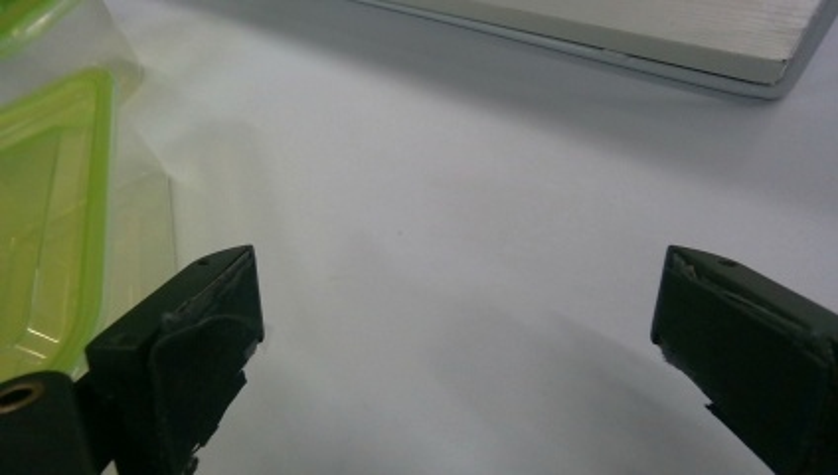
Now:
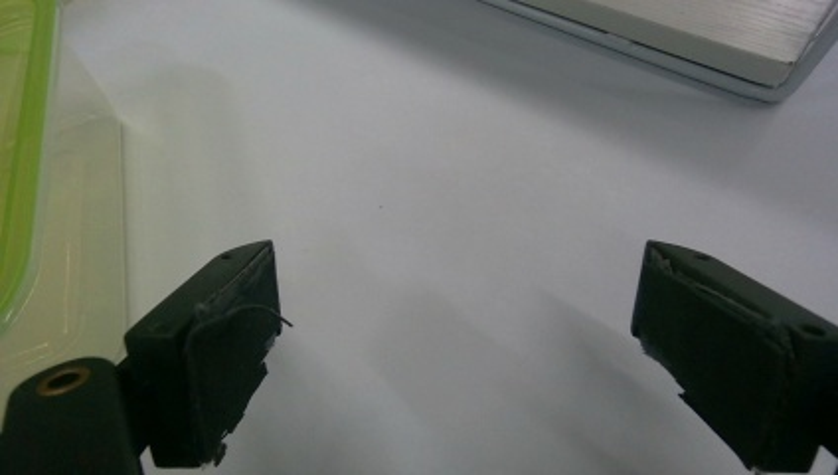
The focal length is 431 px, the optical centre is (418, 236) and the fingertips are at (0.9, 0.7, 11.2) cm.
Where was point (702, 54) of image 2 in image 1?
[697, 60]
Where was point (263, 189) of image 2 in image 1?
[293, 219]
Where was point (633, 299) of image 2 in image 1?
[653, 306]
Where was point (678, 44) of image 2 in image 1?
[673, 53]
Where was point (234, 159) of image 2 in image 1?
[266, 196]
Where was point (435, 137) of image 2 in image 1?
[446, 161]
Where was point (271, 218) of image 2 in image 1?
[301, 244]
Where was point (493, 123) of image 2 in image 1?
[498, 144]
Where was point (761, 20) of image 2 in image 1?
[752, 22]
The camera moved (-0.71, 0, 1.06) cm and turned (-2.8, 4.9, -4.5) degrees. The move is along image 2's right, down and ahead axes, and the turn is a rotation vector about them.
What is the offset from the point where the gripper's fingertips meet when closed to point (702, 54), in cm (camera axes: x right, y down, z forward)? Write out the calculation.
Match in image 1: (697, 60)
Lens distortion: small
Corrected for the turn = (697, 60) rotated by (2.8, -4.9, 4.5) degrees = (665, 65)
Parallax in x = 665 - 702 = -37 px
Pixels from centre = 665 - 418 = 247 px
Depth = (focal length * move right - pixels from centre * move ahead) / parallax = (431 * (-0.71) - 247 * 1.06) / (-37) = (-306.01 - 261.82) / (-37) = -567.83 / (-37) = 15.3 cm
Right of the camera ~ 10.2 cm
Down from the camera ~ -6.6 cm
Offset = (right, down, depth) - fingertips = (10.2, -6.6, 15.3) - (0.9, 0.7, 11.2) = (9.3, -7.3, 4.1) cm
Is that point where the fingertips would close? no
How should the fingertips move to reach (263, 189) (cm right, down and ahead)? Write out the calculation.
Match in image 1: (293, 219)
Lens distortion: small
Corrected for the turn = (293, 219) rotated by (2.8, -4.9, 4.5) degrees = (254, 185)
Parallax in x = 254 - 263 = -9 px, too small to triangulate
Depth by eye ~ 15.7 cm
Right of the camera = (x - centre x) * depth / focal length = (263 - 418) * 15.7 / 431 = -5.6 cm
Down from the camera = (y - centre y) * depth / focal length = (189 - 236) * 15.7 / 431 = -1.7 cm
Offset = (right, down, depth) - fingertips = (-5.6, -1.7, 15.7) - (0.9, 0.7, 11.2) = (-6.5, -2.4, 4.5) cm
Is that point where the fingertips would close? no
